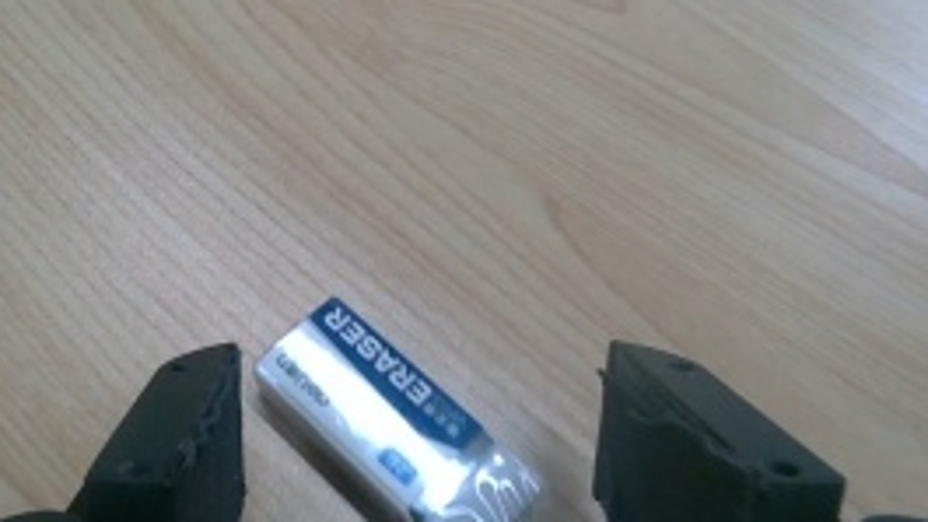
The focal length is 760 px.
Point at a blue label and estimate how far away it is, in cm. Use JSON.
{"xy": [407, 387], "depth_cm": 11.2}
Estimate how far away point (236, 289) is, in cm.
13.1
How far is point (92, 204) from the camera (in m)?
0.137
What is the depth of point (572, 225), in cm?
13.6
